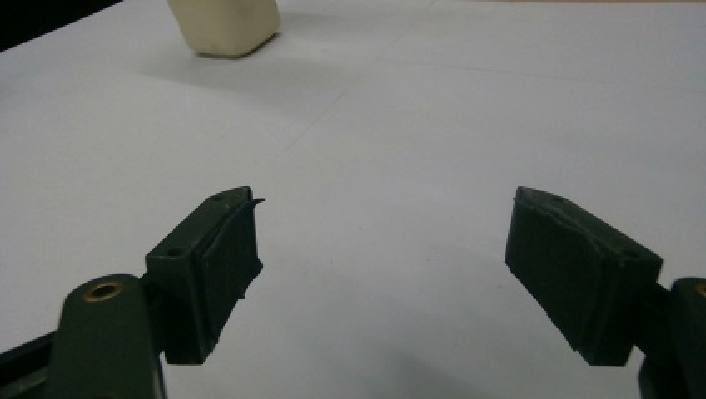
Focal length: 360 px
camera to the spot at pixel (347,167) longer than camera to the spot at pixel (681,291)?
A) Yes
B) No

A

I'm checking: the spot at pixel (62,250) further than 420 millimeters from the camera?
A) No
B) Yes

A

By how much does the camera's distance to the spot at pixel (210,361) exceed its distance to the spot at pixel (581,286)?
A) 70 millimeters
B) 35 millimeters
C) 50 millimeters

A

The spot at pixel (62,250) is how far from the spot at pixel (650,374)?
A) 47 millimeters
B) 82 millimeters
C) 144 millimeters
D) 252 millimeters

D

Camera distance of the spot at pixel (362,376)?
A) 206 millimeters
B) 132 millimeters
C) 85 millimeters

B

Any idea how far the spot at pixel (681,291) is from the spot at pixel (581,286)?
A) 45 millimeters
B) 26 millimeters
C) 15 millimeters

C

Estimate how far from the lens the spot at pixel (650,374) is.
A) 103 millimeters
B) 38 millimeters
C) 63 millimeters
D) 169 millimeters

C

